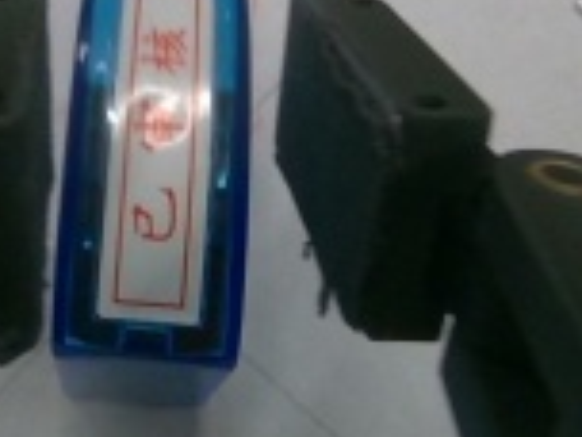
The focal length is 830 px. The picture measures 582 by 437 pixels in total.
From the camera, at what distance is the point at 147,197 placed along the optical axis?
0.09 m

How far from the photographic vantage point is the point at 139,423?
133mm

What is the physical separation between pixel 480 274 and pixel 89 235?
39 millimetres

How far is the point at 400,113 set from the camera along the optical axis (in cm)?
8.1

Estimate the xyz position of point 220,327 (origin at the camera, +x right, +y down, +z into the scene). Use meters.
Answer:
(-0.008, 0.012, 0.097)

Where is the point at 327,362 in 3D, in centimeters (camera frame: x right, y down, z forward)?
(0.5, 2.3, 14.1)

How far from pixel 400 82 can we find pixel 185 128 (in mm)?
24

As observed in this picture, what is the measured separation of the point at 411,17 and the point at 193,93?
0.08m

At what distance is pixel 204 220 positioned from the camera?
95mm

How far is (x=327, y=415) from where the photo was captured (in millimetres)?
139

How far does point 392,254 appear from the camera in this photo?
8.8cm

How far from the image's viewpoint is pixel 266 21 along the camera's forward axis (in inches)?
6.14

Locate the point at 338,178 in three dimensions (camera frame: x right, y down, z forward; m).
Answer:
(0.005, -0.004, 0.093)

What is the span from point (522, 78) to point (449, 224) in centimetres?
8.4

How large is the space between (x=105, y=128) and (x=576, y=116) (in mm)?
100

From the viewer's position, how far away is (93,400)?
0.13 metres

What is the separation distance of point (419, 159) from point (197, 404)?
0.07 metres

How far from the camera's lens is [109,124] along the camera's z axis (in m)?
0.09
